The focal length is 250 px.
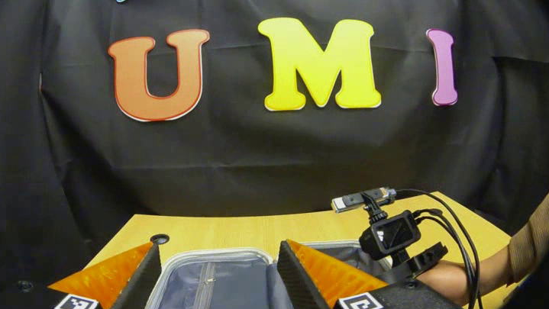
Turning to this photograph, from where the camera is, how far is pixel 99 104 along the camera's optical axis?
0.562m

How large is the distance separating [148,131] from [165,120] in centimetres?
6.3

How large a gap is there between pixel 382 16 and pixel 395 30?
61 millimetres

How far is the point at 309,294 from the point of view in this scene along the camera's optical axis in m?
0.092

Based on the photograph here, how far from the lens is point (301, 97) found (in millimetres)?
632

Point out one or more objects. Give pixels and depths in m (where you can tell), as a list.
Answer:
- open suitcase (215, 305): 0.314 m
- table (226, 228): 0.632 m
- ribbed tan knit sleeve (540, 233)

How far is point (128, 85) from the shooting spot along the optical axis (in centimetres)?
56.9

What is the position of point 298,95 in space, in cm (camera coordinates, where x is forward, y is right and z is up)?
(62.9, 6.7, 17.4)

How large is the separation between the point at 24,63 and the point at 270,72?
761mm

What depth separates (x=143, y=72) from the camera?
1.868 ft

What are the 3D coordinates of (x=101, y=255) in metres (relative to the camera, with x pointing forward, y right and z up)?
(0.429, -0.396, -0.288)

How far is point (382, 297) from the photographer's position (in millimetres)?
74

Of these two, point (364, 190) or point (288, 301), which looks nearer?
point (288, 301)

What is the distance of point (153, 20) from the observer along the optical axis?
538 mm

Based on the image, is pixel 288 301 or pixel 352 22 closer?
pixel 288 301

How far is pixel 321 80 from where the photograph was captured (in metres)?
0.626

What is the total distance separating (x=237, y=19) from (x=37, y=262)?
42.42 inches
